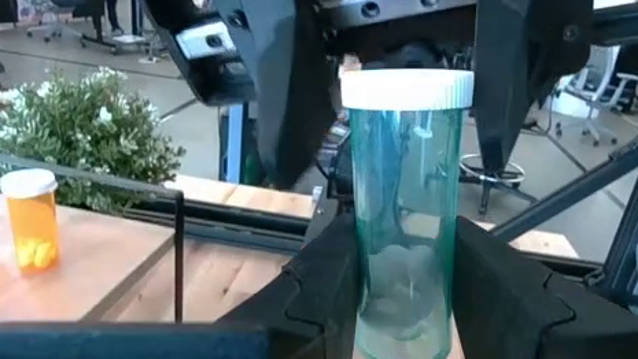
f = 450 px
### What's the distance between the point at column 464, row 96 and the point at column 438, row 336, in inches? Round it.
2 in

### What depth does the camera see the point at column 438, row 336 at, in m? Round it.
0.10 m

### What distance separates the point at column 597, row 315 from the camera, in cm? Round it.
6 cm

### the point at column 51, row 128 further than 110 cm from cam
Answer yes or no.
No

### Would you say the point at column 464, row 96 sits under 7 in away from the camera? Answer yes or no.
Yes

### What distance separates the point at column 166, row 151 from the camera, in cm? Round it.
53 cm

